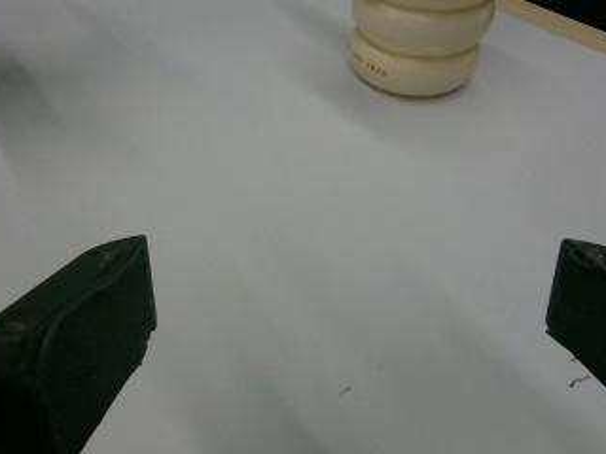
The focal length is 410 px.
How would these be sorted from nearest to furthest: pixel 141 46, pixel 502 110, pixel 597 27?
pixel 502 110
pixel 141 46
pixel 597 27

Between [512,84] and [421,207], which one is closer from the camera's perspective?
[421,207]

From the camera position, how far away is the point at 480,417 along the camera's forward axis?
16.8 cm

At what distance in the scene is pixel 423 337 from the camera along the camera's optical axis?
0.191m

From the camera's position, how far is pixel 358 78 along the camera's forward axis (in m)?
0.332

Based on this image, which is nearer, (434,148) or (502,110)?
(434,148)

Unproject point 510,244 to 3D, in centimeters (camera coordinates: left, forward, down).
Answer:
(-11.5, 22.4, 1.0)

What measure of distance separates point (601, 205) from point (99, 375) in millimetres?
278

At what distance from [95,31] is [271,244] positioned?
0.304 m

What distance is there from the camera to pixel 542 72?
1.102 feet

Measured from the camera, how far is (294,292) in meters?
0.208

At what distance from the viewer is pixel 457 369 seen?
0.593ft

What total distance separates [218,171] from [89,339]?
20.7 centimetres

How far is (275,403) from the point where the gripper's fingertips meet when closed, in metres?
0.095

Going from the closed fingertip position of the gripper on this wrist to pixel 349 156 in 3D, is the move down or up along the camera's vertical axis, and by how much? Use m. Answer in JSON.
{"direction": "up", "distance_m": 0.053}

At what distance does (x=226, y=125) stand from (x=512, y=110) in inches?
8.34

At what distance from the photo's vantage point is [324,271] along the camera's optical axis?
215 millimetres

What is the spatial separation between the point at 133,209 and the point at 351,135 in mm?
149

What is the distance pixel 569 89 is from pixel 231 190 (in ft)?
0.912

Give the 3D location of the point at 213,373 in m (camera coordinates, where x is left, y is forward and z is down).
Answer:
(0.039, 0.182, 0.065)

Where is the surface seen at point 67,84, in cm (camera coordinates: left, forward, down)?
(18.6, 32.9, -11.3)

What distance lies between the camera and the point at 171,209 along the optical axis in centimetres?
24.4

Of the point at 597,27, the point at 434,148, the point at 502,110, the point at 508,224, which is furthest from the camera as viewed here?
the point at 597,27

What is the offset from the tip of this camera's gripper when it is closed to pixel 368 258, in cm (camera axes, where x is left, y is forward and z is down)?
(-2.3, 10.8, 1.0)

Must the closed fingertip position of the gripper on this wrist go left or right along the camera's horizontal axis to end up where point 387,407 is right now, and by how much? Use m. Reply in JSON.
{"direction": "right", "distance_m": 0.023}

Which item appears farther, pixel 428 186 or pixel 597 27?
pixel 597 27

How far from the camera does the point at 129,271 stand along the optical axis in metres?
0.076
